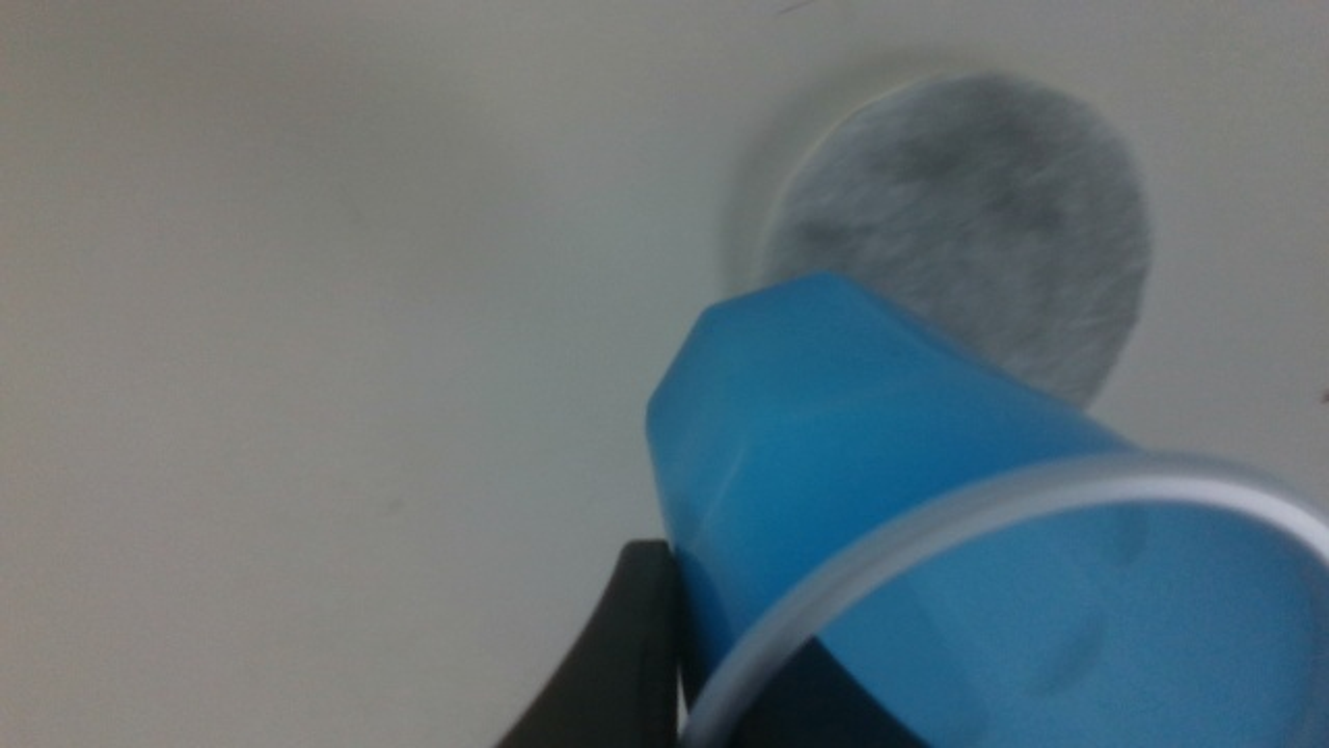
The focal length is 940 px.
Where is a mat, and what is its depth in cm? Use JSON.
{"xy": [977, 208], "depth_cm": 23.3}
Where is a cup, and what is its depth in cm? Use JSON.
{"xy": [873, 478], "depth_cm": 17.3}
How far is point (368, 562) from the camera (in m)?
0.223
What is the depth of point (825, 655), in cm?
8.8
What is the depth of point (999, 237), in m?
0.234
